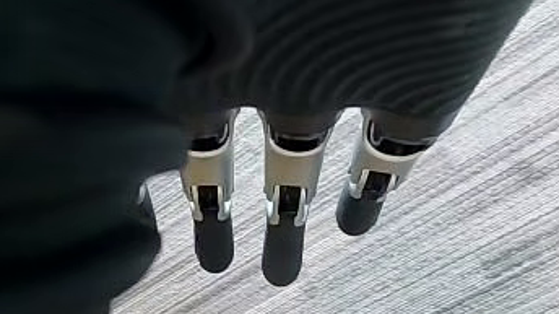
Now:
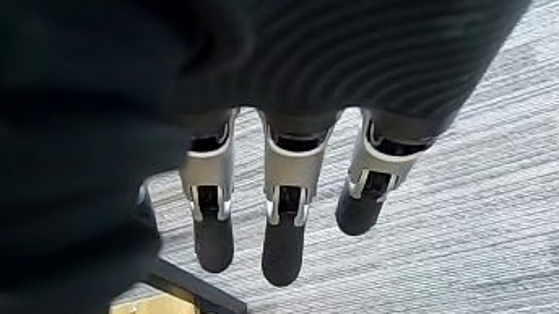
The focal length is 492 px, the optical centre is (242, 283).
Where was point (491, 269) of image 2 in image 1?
[434, 298]
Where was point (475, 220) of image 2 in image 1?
[404, 256]
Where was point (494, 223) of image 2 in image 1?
[423, 254]
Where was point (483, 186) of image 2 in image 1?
[401, 223]
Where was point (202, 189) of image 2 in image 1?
on the gripper
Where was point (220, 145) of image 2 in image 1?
on the gripper
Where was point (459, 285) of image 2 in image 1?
out of view
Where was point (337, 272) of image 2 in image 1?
out of view
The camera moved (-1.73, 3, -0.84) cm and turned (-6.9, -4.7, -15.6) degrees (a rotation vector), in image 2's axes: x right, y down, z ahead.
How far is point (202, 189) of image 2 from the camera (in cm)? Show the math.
Same point in image 1: it moves with the camera, so can't triangulate
Estimated depth ~ 13.5 cm
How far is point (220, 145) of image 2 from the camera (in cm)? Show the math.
Same point in image 1: it moves with the camera, so can't triangulate
Estimated depth ~ 11.4 cm
